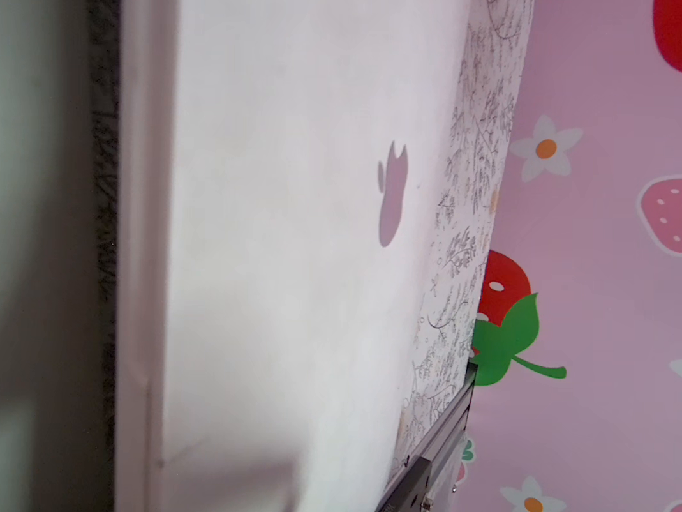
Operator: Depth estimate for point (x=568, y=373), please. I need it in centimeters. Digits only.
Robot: 51.5
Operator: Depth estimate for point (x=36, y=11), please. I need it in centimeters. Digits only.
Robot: 5.4
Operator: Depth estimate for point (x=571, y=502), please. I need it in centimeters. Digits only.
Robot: 51.6
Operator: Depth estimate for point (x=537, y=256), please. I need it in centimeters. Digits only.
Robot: 52.6
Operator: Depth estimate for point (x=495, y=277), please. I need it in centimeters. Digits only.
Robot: 54.2
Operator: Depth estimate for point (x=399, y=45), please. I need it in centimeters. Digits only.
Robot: 12.4
